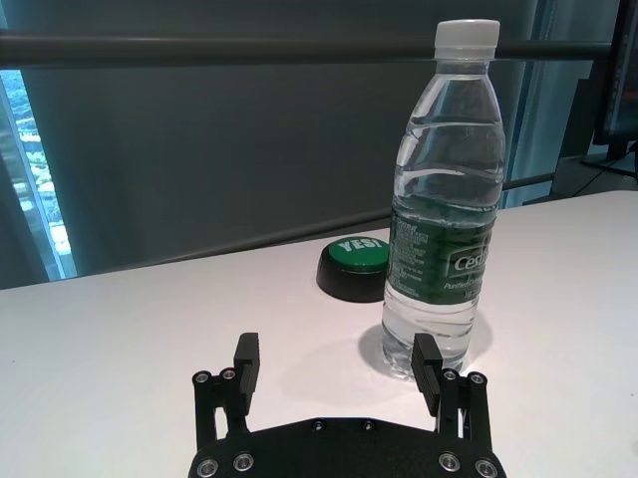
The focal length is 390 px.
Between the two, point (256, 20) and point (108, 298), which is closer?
point (108, 298)

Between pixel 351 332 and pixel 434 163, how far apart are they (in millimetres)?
160

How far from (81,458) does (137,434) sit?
0.029m

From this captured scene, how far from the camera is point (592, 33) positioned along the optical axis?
3.768 feet

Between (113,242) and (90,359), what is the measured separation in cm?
56.4

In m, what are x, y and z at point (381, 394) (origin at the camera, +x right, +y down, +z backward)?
(0.043, 0.102, -0.254)

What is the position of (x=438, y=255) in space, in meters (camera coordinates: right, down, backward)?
(0.069, 0.010, -0.221)

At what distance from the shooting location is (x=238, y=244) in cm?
74.9

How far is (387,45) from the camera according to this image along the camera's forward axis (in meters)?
0.690

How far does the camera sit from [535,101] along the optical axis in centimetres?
121.2

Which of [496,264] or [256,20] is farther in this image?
[256,20]

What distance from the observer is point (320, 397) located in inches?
9.93

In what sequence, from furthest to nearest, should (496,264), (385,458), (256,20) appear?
(256,20), (496,264), (385,458)

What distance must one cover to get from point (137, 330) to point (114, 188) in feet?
1.722

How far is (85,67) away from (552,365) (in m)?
0.597

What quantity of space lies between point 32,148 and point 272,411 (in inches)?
27.01

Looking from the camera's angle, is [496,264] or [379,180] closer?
[496,264]

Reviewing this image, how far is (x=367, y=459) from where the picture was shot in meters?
0.095

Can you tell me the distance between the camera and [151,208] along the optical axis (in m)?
0.792

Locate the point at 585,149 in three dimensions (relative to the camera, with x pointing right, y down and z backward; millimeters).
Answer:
(746, -245, -1070)

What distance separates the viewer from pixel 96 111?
0.688 meters

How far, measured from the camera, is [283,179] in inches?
34.44

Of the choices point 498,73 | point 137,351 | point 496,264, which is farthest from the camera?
point 498,73
